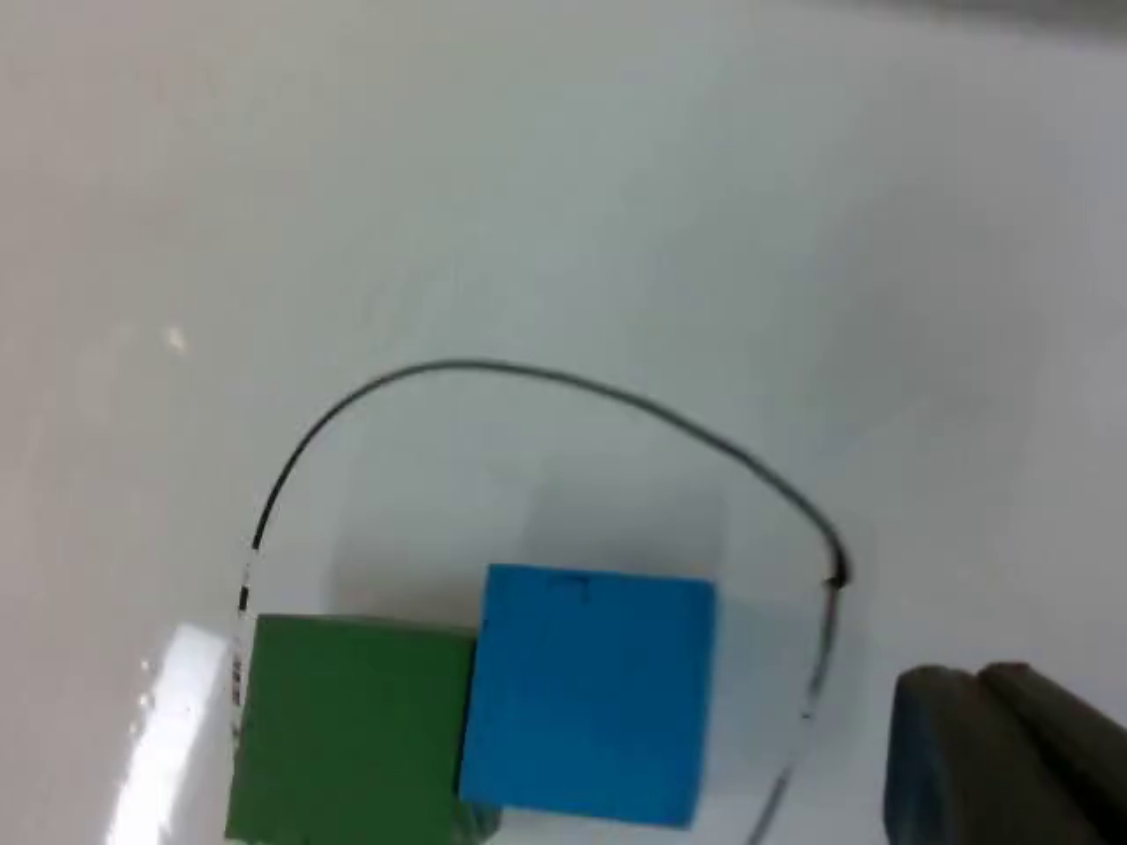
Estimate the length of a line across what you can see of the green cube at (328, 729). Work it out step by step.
Actual size ≈ 5.0 cm
Endpoints: (243, 729), (463, 731)
Size in the image = √((463 - 243)² + (731 - 729)²) = 220 px
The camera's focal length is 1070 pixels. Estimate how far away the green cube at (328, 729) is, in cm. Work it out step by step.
Depth = focal length · actual size / size in the image = 1070 · 5.0 / 220 = 24.3 cm
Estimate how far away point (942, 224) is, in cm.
27.8
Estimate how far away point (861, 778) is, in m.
0.259
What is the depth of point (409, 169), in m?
0.310
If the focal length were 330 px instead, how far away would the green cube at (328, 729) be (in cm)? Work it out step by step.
Depth = focal length · actual size / size in the image = 330 · 5.0 / 220 = 7.5 cm
